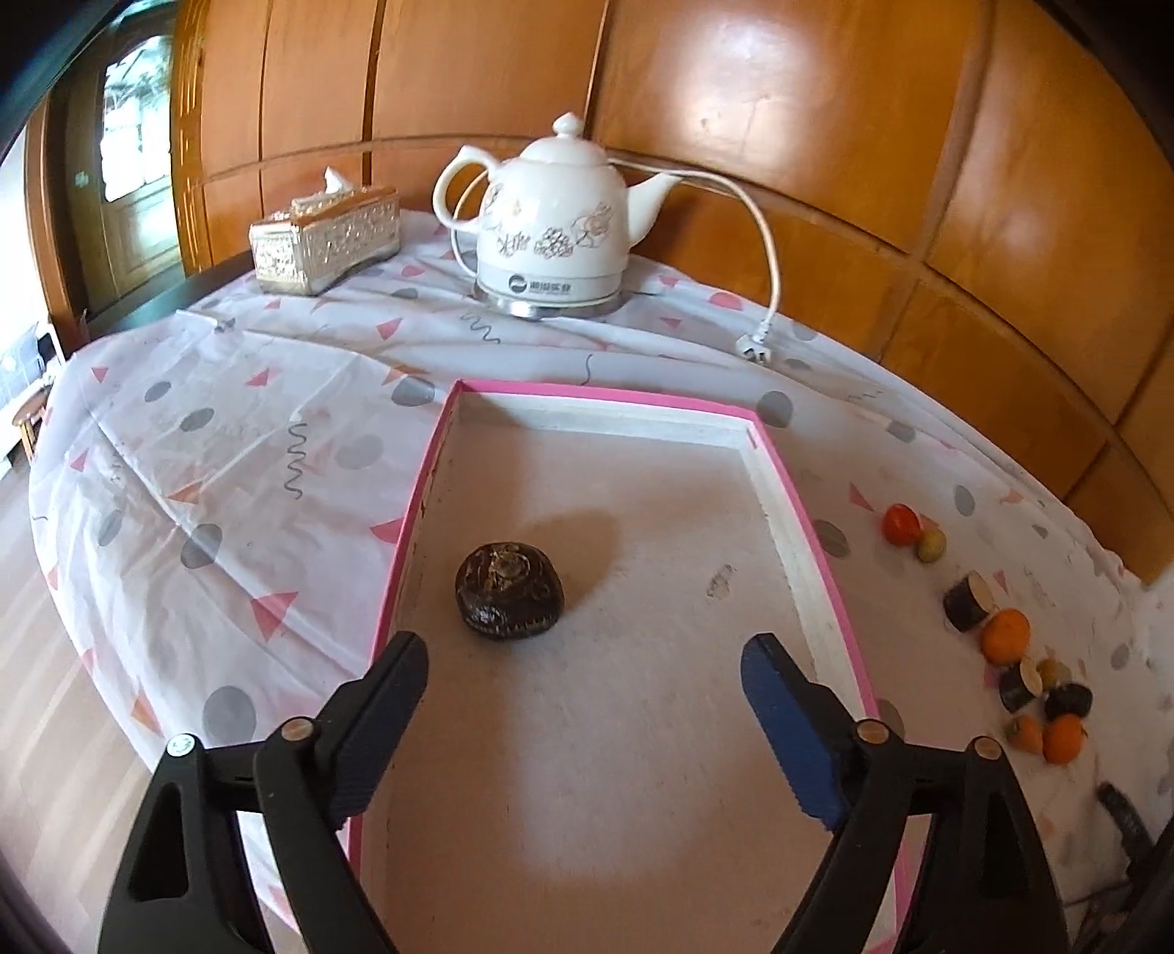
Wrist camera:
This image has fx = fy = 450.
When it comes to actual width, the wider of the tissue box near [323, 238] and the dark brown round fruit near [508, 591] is the tissue box.
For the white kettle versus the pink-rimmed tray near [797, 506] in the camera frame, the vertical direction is up.
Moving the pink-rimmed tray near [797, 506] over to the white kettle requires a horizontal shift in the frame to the left.
